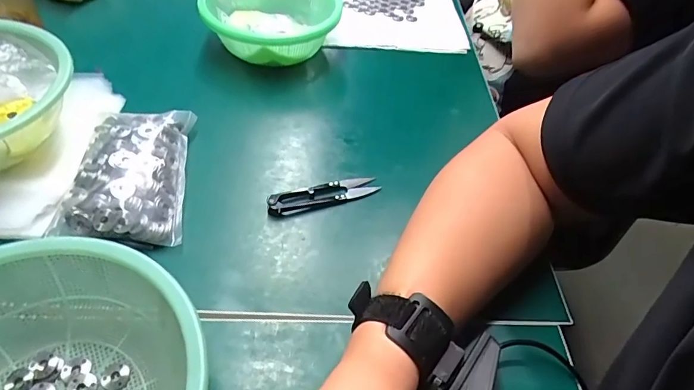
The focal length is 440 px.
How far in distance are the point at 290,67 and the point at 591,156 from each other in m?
0.377

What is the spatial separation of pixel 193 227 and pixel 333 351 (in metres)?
0.155

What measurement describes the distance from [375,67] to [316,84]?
0.252ft

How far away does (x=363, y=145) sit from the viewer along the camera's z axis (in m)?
0.452

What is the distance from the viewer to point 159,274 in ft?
0.870

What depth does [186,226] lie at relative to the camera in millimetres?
361

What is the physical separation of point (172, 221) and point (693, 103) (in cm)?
35.1

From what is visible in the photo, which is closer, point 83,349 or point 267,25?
point 83,349

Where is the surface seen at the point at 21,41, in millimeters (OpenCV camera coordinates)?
(-313, -148, 423)

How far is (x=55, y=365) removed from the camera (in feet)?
0.930

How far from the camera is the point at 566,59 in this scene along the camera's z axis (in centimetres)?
49.2

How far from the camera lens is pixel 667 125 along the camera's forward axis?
232 millimetres

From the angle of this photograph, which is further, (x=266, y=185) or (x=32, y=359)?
(x=266, y=185)

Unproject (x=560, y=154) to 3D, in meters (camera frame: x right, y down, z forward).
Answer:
(0.140, -0.026, 0.288)

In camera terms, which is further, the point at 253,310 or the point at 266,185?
the point at 266,185

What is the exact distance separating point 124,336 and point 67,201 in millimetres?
126

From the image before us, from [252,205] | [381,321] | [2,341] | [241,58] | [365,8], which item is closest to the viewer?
[381,321]

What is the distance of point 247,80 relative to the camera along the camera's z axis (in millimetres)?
515

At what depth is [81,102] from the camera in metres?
0.434

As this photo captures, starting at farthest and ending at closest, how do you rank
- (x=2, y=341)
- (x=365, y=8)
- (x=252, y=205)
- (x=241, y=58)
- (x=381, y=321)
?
(x=365, y=8) > (x=241, y=58) > (x=252, y=205) > (x=2, y=341) > (x=381, y=321)

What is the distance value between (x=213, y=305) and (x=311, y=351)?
0.080 meters

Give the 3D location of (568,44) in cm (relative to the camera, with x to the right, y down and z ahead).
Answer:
(23.7, -16.1, 47.0)

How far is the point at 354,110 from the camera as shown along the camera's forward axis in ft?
1.633
